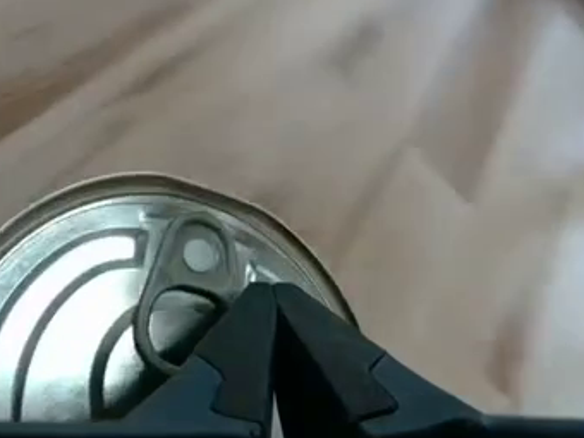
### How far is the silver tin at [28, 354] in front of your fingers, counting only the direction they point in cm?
around 1.1 centimeters

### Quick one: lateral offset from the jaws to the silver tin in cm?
left: 5.5 centimeters

